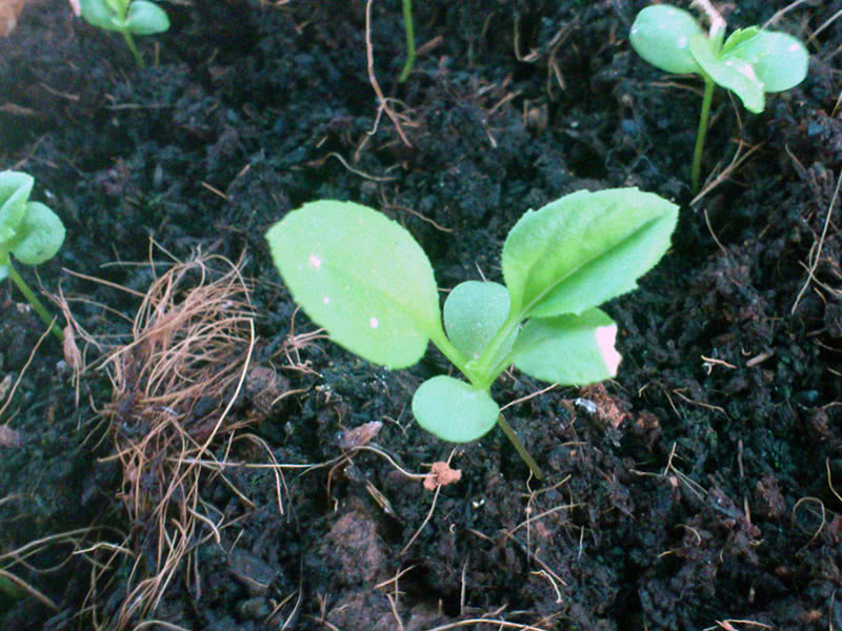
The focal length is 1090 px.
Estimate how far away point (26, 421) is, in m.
0.179
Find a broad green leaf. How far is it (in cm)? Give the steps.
Location: (584, 249)
Opposite edges: (506, 285), (677, 207)
Apparent size = √((677 − 506)² + (285 − 207)²) = 188 px
Real size ≈ 2.4 cm
Distance = focal length × real size ÷ apparent size = 1090 × 2.4 ÷ 188 = 13.9 cm
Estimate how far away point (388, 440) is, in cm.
16.6
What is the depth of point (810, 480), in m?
0.165
